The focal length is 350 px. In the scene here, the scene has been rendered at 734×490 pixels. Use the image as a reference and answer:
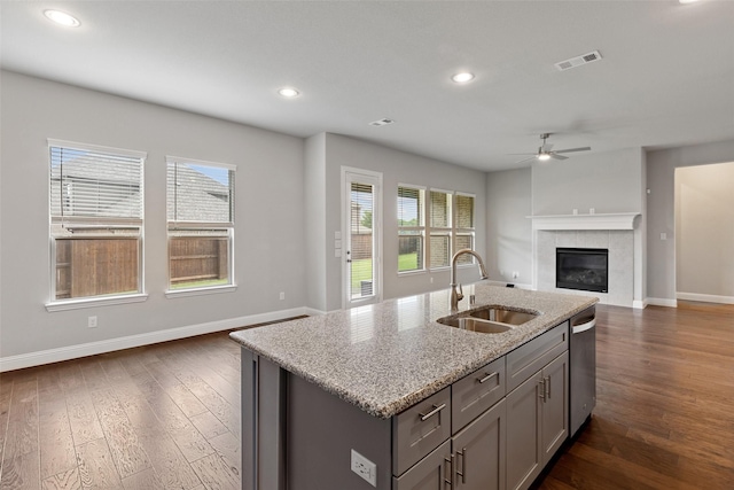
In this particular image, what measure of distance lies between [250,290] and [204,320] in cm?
71

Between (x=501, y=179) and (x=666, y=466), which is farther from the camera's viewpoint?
(x=501, y=179)

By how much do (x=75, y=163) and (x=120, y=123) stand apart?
64 centimetres

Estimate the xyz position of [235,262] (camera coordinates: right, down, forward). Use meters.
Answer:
(-1.81, 0.24, 4.90)

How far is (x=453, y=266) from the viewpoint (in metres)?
2.21

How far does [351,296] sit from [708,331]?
192 inches

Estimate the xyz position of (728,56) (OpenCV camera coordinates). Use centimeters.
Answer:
(313, -163, 307)

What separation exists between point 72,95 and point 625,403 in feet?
19.3

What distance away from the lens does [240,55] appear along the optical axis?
3064 millimetres

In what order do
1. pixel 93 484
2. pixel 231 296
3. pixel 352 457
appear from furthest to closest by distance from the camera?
pixel 231 296 → pixel 93 484 → pixel 352 457

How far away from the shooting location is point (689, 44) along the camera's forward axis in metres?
2.86

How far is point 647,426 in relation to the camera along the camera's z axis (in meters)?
2.44

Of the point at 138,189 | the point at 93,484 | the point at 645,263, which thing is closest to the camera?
the point at 93,484

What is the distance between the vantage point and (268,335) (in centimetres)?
166

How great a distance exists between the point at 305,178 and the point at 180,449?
4.16 metres

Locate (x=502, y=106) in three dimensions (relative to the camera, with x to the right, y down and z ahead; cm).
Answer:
(164, -167, 428)

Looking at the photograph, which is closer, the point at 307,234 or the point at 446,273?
the point at 307,234

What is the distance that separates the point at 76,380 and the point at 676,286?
356 inches

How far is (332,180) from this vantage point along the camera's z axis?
5.35m

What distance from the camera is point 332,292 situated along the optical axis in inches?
212

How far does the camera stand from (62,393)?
2.93m

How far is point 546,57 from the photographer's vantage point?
309 centimetres
